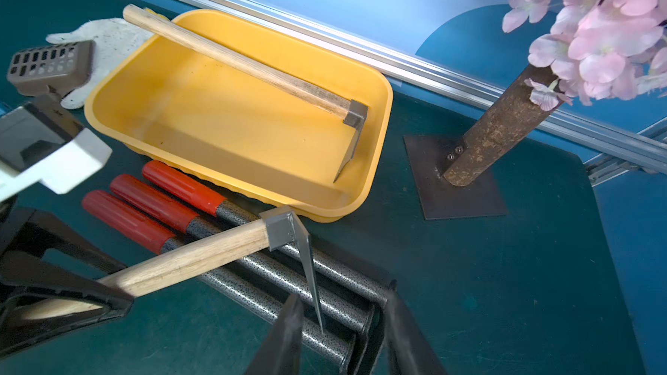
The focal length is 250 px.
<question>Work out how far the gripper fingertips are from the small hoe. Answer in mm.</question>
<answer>about 140 millimetres</answer>
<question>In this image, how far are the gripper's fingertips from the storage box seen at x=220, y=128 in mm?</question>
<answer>about 375 millimetres</answer>
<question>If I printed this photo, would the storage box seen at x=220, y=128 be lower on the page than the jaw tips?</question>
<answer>no</answer>
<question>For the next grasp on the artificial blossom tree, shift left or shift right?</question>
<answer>right</answer>
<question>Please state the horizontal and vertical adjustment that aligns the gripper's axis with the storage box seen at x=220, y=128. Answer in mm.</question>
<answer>left by 193 millimetres and down by 31 millimetres</answer>
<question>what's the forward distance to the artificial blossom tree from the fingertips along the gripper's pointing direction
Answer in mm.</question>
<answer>about 234 millimetres</answer>
